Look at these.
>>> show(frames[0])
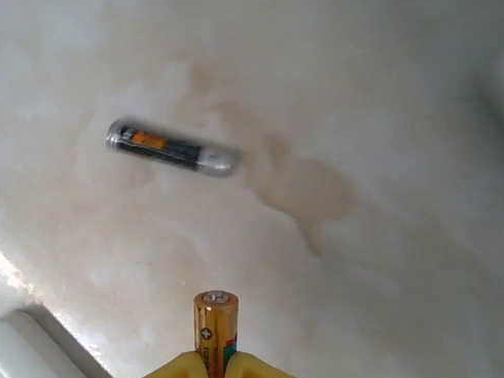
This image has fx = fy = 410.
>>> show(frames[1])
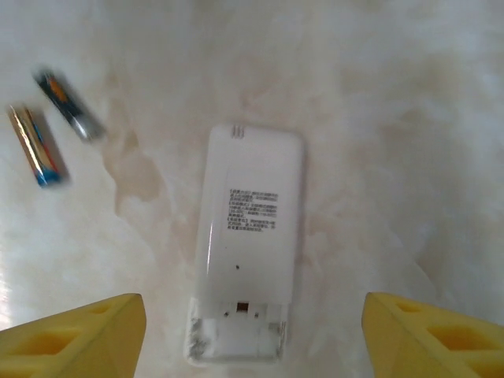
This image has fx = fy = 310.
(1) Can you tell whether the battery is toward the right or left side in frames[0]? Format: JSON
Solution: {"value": "left"}
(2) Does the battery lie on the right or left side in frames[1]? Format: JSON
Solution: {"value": "left"}
